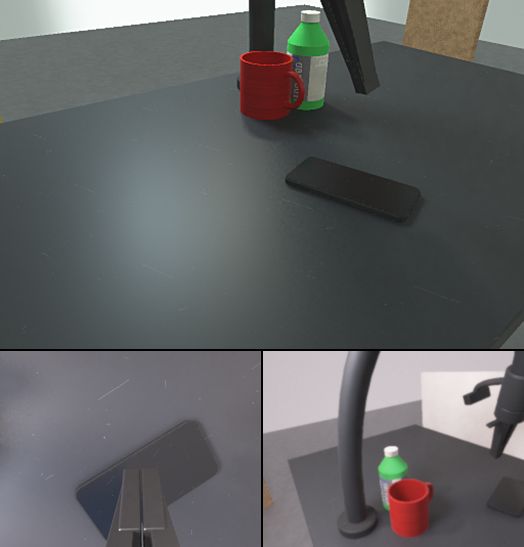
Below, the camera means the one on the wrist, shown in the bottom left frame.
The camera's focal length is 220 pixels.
How deep is the phone relative to the fingertips, in the gripper's pointing direction? [cm] Digits only.
Answer: 9.9
Where does the phone sit laterally compared with the fingertips? [cm] Digits only. Use signs: + is right.
Answer: 2.6
